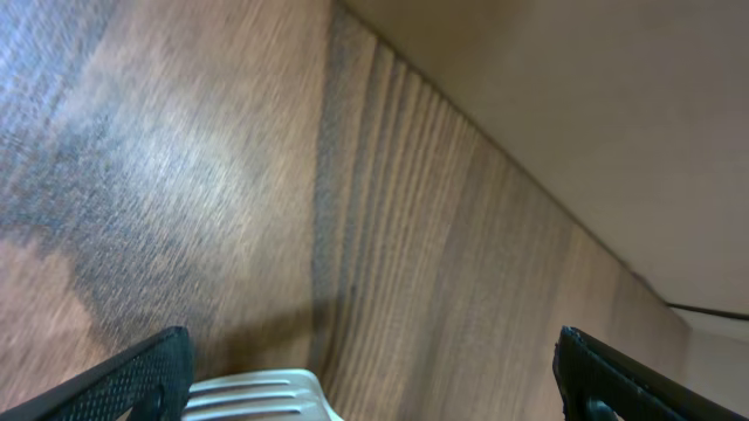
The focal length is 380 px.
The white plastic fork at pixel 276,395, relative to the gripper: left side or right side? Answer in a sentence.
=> To reach the white plastic fork at pixel 276,395, the hand has to go left.
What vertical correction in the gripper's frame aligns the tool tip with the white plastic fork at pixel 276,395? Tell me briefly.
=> It's 40 millimetres down.
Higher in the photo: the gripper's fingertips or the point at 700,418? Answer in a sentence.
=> In the photo, the gripper's fingertips appear higher than the point at 700,418.
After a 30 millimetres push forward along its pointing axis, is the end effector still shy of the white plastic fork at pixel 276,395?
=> Nope.
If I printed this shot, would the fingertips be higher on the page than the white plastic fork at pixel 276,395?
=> Yep.
